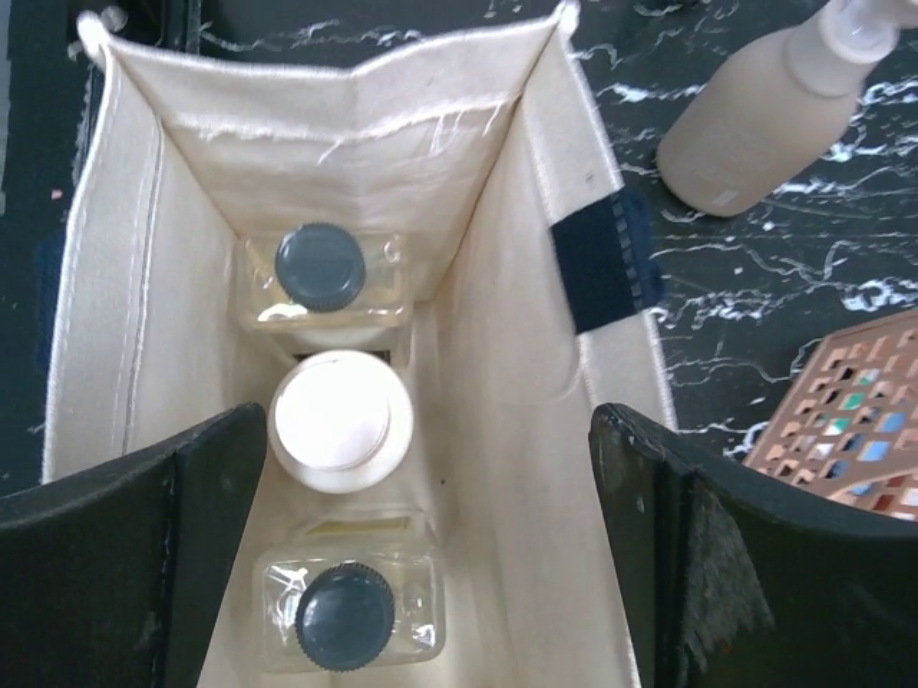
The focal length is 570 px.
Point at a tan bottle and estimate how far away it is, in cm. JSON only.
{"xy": [779, 101], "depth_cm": 32.5}
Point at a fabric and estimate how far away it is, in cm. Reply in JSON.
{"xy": [461, 142], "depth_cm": 20.5}
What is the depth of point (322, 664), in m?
0.195
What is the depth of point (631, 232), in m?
0.167
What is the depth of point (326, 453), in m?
0.234
